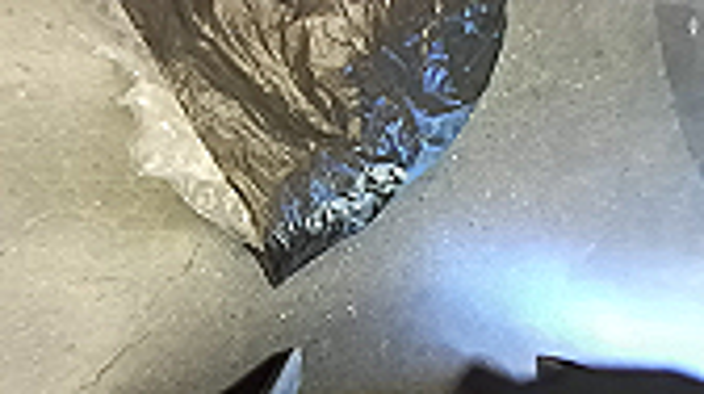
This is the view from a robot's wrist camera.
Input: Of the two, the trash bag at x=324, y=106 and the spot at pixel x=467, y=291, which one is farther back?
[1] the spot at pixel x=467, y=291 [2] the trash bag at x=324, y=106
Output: 1
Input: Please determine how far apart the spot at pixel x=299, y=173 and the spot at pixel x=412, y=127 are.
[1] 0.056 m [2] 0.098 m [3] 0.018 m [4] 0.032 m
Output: 2
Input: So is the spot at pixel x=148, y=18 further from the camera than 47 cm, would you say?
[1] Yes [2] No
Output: 2
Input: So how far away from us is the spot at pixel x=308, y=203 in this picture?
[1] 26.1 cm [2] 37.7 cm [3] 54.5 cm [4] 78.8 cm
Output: 1
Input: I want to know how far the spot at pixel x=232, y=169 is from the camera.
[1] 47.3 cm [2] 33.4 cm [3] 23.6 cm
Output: 3
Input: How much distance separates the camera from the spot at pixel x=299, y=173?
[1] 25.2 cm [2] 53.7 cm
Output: 1
